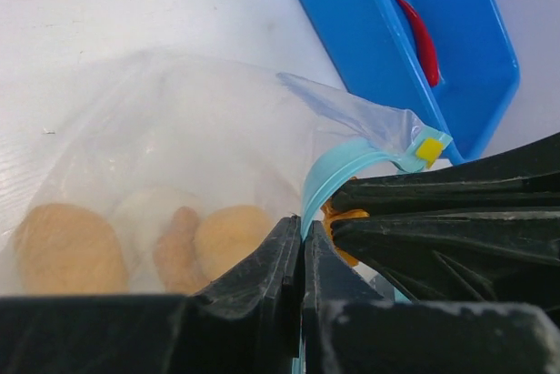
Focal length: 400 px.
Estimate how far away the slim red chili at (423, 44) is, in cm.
65.7
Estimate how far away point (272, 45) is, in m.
0.466
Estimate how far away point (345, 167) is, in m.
0.162
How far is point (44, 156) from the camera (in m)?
0.299
